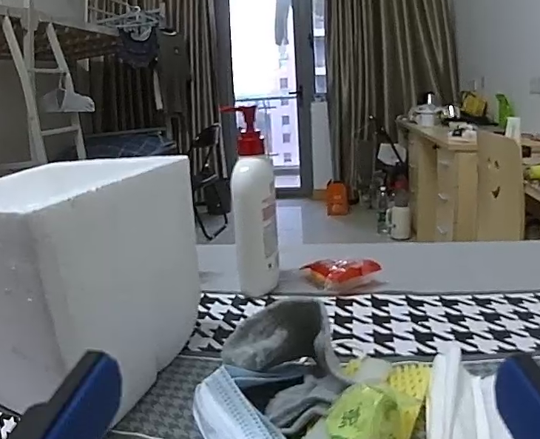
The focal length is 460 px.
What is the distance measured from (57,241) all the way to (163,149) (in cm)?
354.8

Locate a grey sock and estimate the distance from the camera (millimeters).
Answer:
(285, 337), 305 millimeters

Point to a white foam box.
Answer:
[61, 269]

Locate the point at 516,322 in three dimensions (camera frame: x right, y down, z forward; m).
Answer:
(0.230, 0.097, 0.373)

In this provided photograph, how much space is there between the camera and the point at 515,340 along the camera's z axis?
1.127 feet

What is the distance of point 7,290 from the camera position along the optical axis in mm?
246

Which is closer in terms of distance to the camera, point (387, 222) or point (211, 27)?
point (387, 222)

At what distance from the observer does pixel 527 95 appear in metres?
2.090

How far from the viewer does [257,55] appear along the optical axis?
3.959m

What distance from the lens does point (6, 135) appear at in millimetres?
2950

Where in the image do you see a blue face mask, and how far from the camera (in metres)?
[242,433], 0.247 metres

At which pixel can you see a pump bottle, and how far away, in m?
(256, 219), 0.457 m

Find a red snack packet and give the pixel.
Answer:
[338, 272]

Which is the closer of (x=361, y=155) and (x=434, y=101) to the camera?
(x=434, y=101)

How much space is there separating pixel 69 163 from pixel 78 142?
1960mm

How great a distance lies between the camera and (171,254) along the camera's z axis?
1.173 feet

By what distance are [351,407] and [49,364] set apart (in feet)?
0.610

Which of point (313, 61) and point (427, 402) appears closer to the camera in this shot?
point (427, 402)

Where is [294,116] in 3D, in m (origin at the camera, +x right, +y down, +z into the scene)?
(0.211, -0.931, 4.043)

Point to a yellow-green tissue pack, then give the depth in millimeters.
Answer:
(362, 436), 196 millimeters

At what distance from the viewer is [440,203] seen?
2087 mm

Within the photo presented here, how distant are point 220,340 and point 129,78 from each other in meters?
4.033

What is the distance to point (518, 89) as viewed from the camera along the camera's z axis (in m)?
2.236
